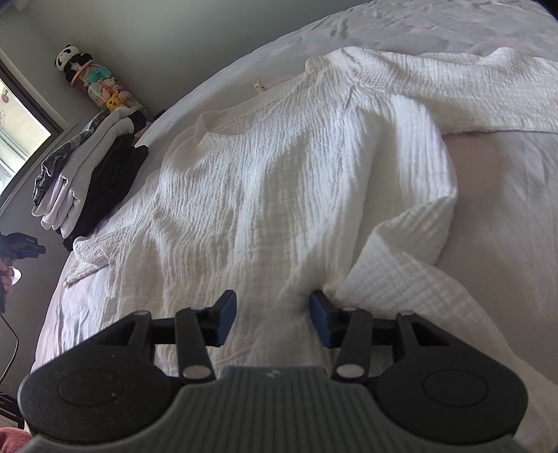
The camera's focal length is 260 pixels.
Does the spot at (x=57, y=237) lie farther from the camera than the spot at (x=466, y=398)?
Yes
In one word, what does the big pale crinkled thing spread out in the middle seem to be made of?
Fabric
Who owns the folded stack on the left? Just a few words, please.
Can't tell from the photo.
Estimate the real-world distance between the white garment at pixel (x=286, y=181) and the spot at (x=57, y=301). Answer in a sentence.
Going straight from the white garment at pixel (x=286, y=181) to the spot at (x=57, y=301) covers 681 millimetres.
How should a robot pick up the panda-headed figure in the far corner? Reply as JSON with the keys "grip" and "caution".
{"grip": "close gently around the body", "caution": "avoid squeezing hard or pulling on the head"}
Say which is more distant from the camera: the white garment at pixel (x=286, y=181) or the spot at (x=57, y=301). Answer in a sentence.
Of the white garment at pixel (x=286, y=181) and the spot at (x=57, y=301), the camera is farther from the spot at (x=57, y=301).
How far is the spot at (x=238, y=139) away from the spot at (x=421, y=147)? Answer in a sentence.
The straight-line distance between the spot at (x=238, y=139) and the spot at (x=421, y=147) is 252 millimetres.
